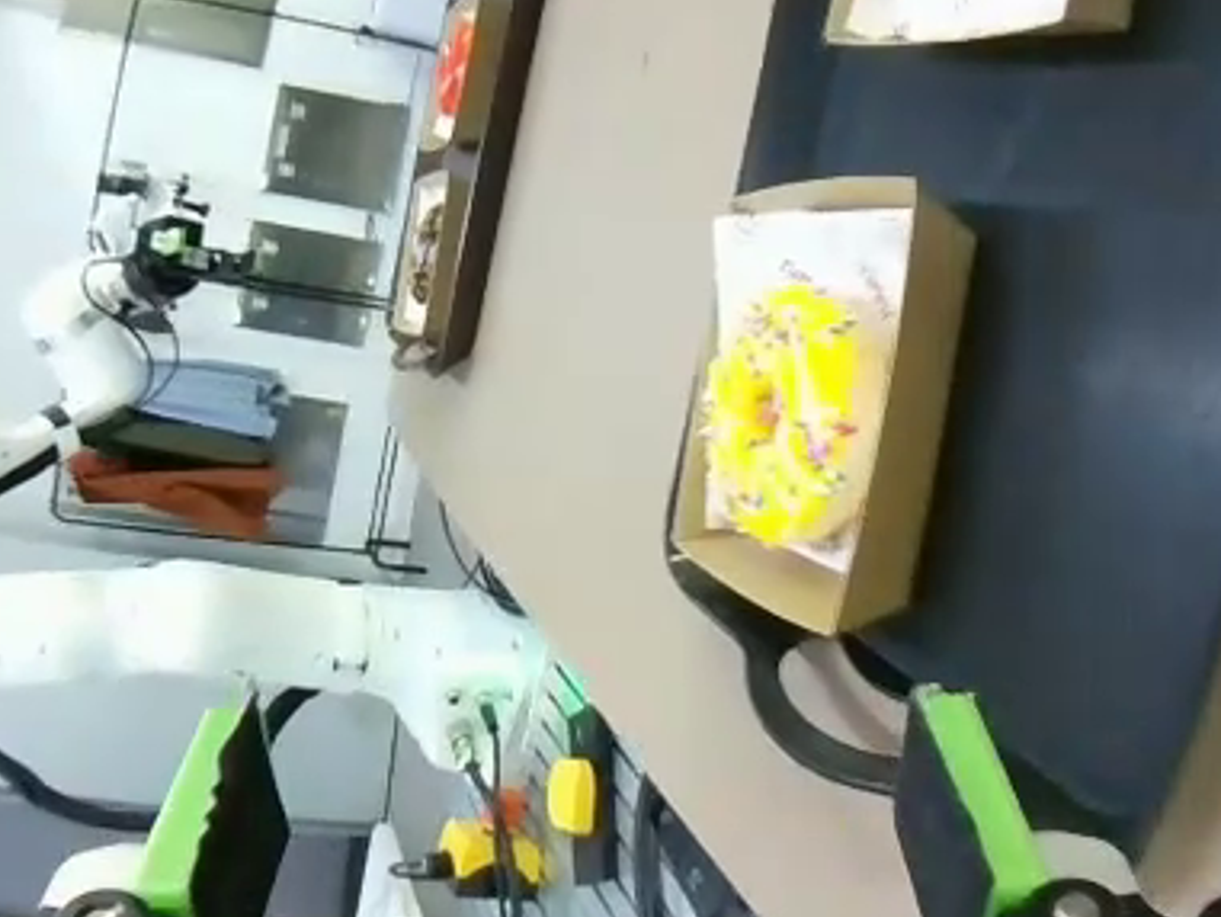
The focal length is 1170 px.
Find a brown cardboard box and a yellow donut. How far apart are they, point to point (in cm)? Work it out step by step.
Brown cardboard box: at (825, 601), depth ≈ 37.1 cm
Yellow donut: at (796, 389), depth ≈ 39.8 cm
Offset across the image ≈ 7.0 cm
Depth offset = 39.8 - 37.1 = 2.7 cm
Total distance = √(offset across the image² + depth offset²) = √(7.0² + 2.7²) = 7.5 cm
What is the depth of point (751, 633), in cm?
42.6
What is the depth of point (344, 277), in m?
4.267
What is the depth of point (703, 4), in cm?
61.1
